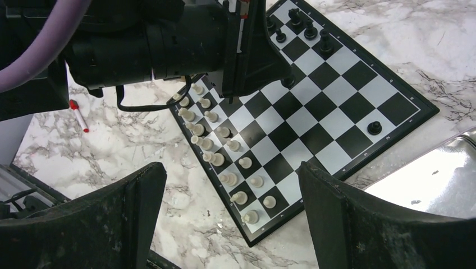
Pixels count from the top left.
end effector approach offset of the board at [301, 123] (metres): 0.145
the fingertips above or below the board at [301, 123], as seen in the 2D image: below
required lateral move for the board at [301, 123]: right
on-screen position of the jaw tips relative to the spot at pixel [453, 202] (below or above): above
